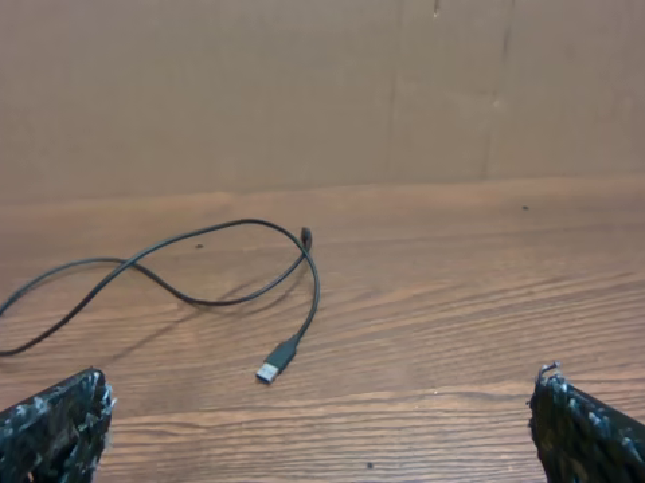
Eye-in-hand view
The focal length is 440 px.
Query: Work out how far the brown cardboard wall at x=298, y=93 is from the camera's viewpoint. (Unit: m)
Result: Approx. 0.566 m.
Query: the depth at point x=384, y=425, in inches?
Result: Approx. 11.1 in.
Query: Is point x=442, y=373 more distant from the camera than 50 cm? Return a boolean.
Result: False
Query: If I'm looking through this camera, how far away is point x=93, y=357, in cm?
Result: Approx. 33.9 cm.
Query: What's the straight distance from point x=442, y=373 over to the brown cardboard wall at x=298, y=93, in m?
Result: Approx. 0.398 m.
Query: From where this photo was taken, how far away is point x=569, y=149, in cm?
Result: Approx. 63.6 cm.
